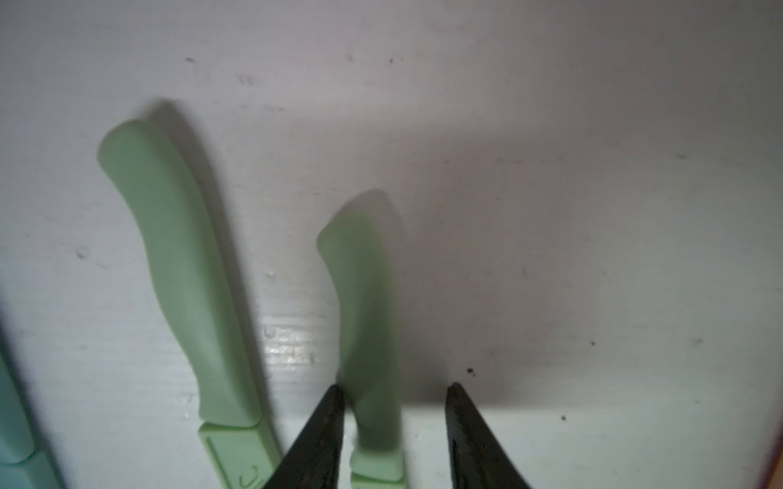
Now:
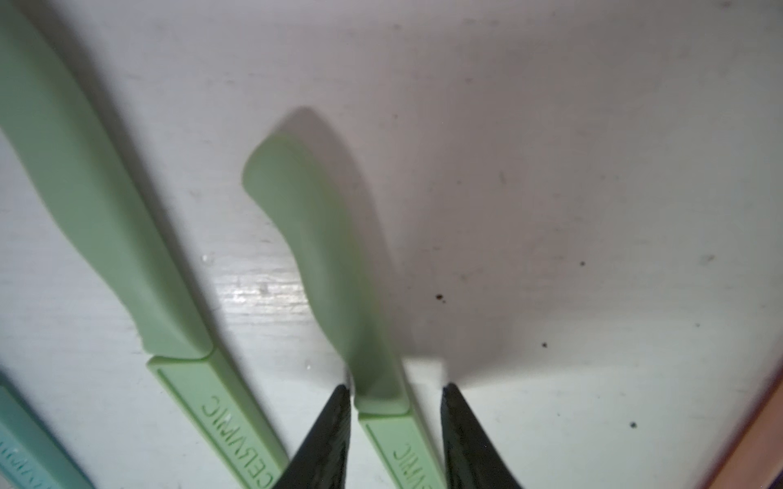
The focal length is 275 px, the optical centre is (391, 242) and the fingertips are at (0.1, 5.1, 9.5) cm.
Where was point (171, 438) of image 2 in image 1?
out of view
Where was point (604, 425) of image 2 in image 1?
out of view
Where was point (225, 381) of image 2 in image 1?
[268, 450]
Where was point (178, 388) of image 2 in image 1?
[221, 457]
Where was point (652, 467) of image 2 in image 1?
out of view
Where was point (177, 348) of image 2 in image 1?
[231, 415]
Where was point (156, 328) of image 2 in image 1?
[216, 395]
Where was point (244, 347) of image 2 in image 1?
[286, 415]
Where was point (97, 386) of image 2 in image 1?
[137, 453]
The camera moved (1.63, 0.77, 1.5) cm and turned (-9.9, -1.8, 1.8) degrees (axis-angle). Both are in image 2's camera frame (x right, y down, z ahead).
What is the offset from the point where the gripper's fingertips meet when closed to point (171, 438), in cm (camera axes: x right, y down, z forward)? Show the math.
Same point in image 1: out of view, so can't triangulate
Depth by eye ~ 10.1 cm
Right of the camera ~ -8.1 cm
Down from the camera ~ 6.7 cm
From the fingertips = (right, down, depth) - fingertips = (-8.1, 6.7, 10.1) - (0.1, 5.1, 9.5) = (-8.2, 1.6, 0.6) cm
Would the fingertips close on that exact spot? no
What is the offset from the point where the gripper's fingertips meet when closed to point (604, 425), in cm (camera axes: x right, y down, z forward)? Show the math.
Same point in image 1: out of view, so can't triangulate
Depth by eye ~ 10.8 cm
Right of the camera ~ 8.4 cm
Down from the camera ~ 6.7 cm
From the fingertips = (right, down, depth) - fingertips = (8.4, 6.7, 10.8) - (0.1, 5.1, 9.5) = (8.3, 1.6, 1.3) cm
Would the fingertips close on that exact spot? no
